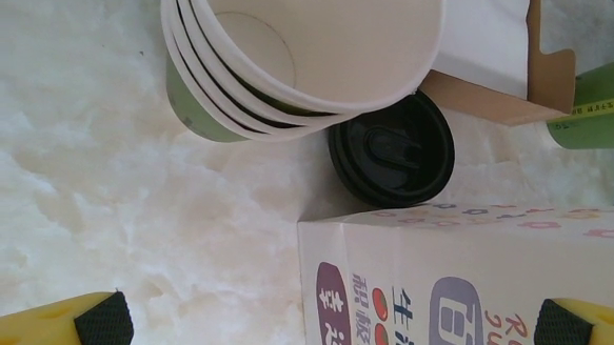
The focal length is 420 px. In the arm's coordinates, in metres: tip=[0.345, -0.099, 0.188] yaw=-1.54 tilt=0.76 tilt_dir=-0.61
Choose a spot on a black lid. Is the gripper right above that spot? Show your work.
Black lid: at (392, 154)
Where the gripper would land: (186, 254)
Gap right in the image ≈ 0.130 m
Gap up in the image ≈ 0.068 m
Image right, in the arm's axes = (cos(yaw), sin(yaw)) = (cos(-1.54), sin(-1.54)) = (0.031, -1.000)
Image up, in the arm's axes = (-sin(yaw), cos(yaw)) = (1.000, 0.031)
Move = gap right × image right + gap up × image up = 0.130 × (0.031, -1.000) + 0.068 × (1.000, 0.031) = (0.072, -0.128) m
Goal = tip + move = (0.345, -0.099) + (0.072, -0.128) = (0.417, -0.227) m
Length of the move = √(0.072² + (-0.128)²) = 0.147 m
Lined up (within 0.02 m)? 0.147 ≥ 0.02, so no
